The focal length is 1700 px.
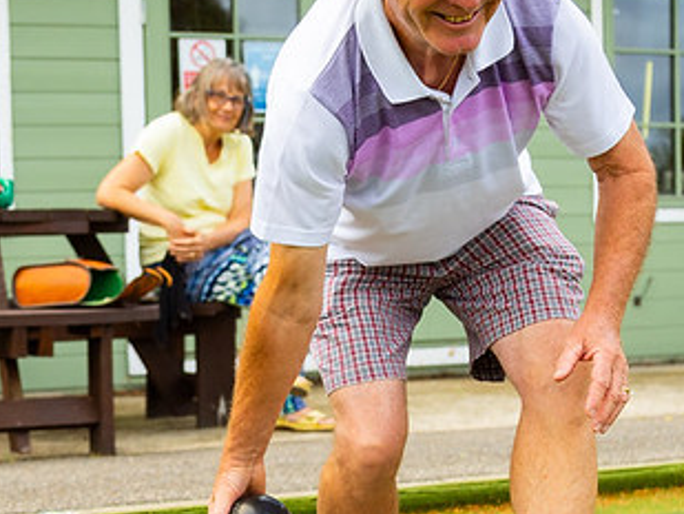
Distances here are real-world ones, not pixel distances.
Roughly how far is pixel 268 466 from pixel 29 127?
11.5 feet

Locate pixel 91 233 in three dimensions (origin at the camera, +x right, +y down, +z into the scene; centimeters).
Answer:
(-99, -9, 673)

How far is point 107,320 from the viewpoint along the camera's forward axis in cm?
610

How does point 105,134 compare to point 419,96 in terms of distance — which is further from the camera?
point 105,134

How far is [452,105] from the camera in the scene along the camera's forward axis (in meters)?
2.72

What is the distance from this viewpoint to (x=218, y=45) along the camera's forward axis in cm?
887

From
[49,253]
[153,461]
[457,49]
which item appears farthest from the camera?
[49,253]

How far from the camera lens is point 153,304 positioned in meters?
6.32

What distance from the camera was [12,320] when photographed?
5.93 meters

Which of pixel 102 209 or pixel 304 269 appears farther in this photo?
pixel 102 209

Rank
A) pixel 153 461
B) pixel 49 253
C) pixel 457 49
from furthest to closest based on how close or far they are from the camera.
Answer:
pixel 49 253, pixel 153 461, pixel 457 49

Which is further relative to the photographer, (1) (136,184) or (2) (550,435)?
(1) (136,184)

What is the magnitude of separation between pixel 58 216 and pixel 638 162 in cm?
383

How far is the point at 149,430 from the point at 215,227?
0.97 meters

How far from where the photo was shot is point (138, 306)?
6.25m

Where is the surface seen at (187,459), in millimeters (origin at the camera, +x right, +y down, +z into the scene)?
(-530, 693, 5781)

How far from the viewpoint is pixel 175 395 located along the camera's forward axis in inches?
291

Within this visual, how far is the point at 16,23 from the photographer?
8.45 m

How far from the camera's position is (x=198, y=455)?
5903 millimetres

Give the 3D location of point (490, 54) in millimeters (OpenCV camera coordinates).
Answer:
(234, -320, 2707)

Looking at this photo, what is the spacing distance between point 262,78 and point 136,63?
0.74 metres

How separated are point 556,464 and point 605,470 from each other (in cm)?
238

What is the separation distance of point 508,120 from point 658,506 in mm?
2564
